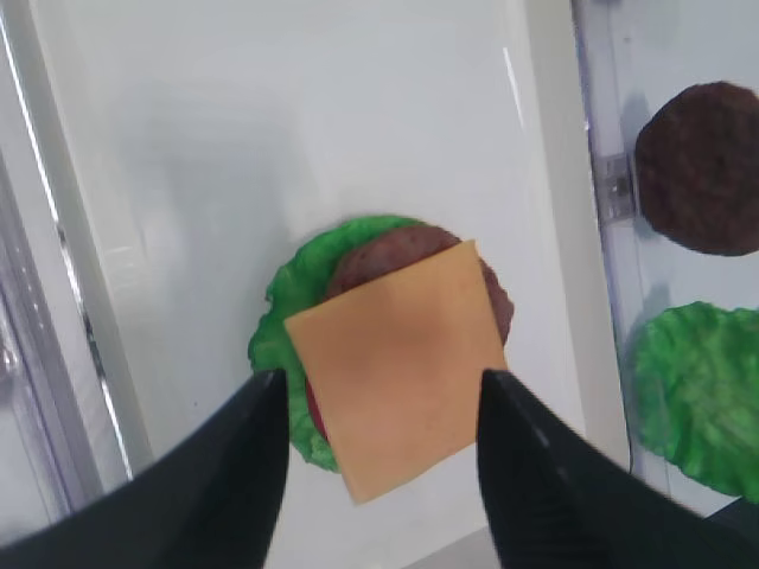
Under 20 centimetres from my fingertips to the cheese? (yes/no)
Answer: yes
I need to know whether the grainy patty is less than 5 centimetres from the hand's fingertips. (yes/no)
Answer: no
